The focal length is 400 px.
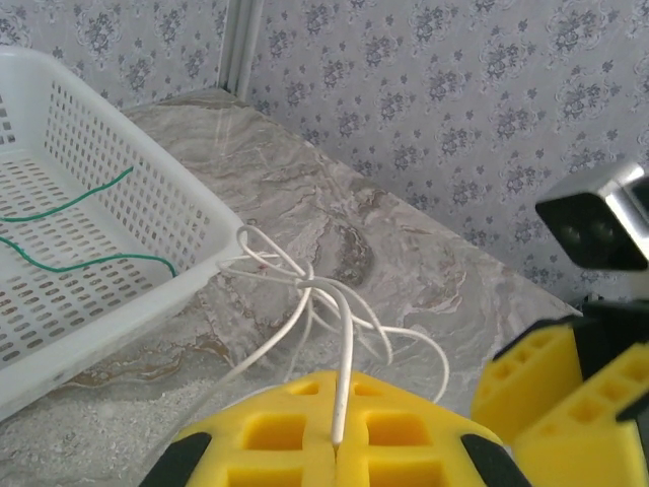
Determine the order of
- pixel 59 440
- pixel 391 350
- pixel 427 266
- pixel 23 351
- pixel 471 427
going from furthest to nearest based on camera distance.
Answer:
pixel 427 266
pixel 391 350
pixel 23 351
pixel 59 440
pixel 471 427

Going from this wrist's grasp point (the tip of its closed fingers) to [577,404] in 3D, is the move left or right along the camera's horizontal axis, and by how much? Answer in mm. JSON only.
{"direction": "right", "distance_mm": 85}

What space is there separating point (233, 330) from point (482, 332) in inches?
11.62

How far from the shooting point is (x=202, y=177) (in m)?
0.518

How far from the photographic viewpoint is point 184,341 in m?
0.350

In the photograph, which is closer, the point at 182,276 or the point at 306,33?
the point at 182,276

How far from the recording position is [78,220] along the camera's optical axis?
15.63 inches

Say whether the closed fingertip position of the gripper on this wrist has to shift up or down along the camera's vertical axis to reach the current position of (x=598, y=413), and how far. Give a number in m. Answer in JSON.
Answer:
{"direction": "down", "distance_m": 0.021}

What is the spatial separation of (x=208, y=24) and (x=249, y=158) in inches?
10.19

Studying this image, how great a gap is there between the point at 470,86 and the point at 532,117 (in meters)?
0.098

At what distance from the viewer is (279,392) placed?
3.11 inches

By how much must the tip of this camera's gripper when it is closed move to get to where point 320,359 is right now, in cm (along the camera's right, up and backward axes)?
(-0.9, -7.6, -28.9)

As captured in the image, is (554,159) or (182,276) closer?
(182,276)

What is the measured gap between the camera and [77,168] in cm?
41.6

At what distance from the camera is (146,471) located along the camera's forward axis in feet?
0.898

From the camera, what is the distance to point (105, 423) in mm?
286

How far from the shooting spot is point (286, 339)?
15.20 inches

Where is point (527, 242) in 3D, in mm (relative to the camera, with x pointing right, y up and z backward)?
(321, 2, -640)

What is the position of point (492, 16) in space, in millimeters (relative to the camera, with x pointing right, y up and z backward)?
(216, 302, -522)

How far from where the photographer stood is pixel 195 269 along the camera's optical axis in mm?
278

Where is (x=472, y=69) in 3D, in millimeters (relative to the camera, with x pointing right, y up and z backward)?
(204, 249, -564)

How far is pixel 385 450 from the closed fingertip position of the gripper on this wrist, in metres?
0.034

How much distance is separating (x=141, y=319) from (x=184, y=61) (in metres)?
0.547

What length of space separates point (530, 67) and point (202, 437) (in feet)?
2.000

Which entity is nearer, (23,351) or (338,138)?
(23,351)

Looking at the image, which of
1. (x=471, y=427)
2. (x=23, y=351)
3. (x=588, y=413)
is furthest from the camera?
(x=23, y=351)

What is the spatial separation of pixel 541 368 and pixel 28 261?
395mm
